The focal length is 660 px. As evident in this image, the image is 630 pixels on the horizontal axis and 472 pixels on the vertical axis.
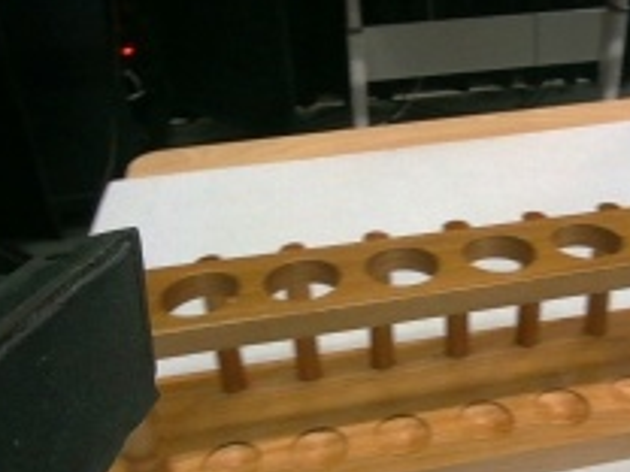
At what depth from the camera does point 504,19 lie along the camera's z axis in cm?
176.5

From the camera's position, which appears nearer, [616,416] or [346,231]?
[616,416]

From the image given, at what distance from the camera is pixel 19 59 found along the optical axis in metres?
1.388

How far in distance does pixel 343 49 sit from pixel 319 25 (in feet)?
0.416

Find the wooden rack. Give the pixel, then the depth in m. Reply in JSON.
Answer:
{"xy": [449, 355], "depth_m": 0.265}

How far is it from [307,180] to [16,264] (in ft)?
3.667

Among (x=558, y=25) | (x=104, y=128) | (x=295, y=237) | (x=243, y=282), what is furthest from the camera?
(x=558, y=25)

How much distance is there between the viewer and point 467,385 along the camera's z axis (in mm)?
250

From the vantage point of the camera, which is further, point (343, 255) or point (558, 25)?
point (558, 25)

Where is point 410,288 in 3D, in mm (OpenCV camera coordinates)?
(28, 15, 189)

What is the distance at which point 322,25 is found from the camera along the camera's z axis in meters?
2.198

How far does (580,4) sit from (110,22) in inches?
61.54

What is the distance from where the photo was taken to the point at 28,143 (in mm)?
1361

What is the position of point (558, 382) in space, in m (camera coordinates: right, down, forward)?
(0.094, 0.057, 0.244)

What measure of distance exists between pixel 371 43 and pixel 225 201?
56.80 inches

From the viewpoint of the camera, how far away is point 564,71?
227.5 cm

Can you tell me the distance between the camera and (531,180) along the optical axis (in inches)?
16.66

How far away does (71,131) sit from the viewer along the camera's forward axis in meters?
1.450
